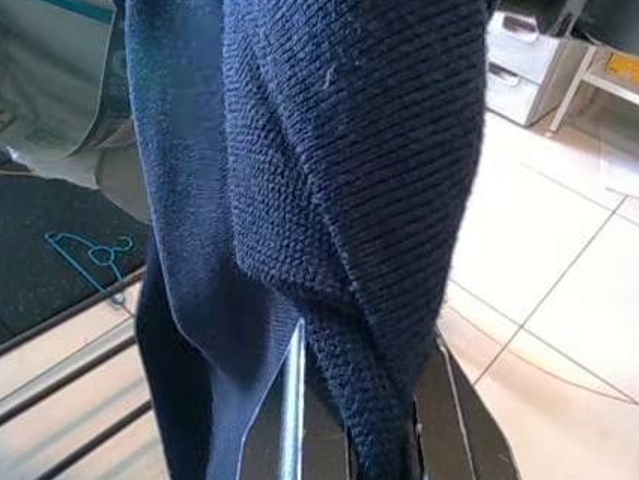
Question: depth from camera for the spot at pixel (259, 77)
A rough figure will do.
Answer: 73 mm.

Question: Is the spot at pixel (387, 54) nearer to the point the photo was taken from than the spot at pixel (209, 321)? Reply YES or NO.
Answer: YES.

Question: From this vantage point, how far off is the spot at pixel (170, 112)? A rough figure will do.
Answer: 136 mm.

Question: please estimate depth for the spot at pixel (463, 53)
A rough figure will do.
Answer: 63 mm.

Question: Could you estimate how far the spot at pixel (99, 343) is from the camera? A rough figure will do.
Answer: 1121 mm.

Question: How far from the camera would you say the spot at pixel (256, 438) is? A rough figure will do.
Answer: 70 mm.

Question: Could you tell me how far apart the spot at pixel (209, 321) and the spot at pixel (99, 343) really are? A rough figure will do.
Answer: 1070 mm.

